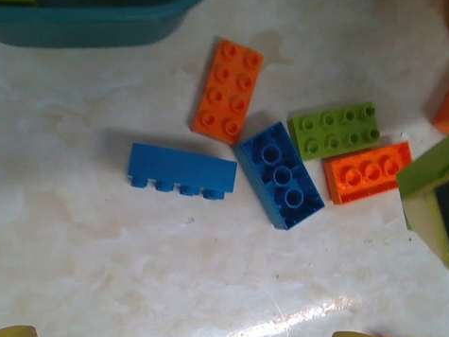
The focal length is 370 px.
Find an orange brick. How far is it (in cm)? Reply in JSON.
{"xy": [237, 63], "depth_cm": 24.7}
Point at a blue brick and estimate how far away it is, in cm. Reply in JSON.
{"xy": [273, 166], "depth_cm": 24.8}
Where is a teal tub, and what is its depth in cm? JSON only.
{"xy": [76, 13], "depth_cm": 17.3}
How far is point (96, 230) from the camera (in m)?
0.24
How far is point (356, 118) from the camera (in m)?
0.26
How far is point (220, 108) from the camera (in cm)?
24.5
